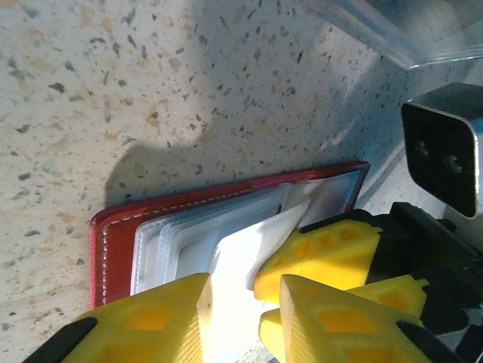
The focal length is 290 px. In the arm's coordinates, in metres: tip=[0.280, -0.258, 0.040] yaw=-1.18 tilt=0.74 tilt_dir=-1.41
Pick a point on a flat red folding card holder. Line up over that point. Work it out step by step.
Flat red folding card holder: pixel (114, 242)
Where the gripper would land: (209, 253)
Error right in the image ≈ -0.028 m
Error up in the image ≈ 0.021 m
Image right, in the arm's axes = (cos(yaw), sin(yaw)) = (cos(-1.18), sin(-1.18)) = (0.381, -0.925)
Image up, in the arm's axes = (-sin(yaw), cos(yaw)) = (0.925, 0.381)
Move = error right × image right + error up × image up = -0.028 × (0.381, -0.925) + 0.021 × (0.925, 0.381) = (0.009, 0.034) m
Goal = tip + move = (0.280, -0.258) + (0.009, 0.034) = (0.289, -0.224) m
Distance to move = √(0.009² + 0.034²) = 0.035 m
Lined up before the move (within 0.02 m)? 0.035 ≥ 0.02, so no
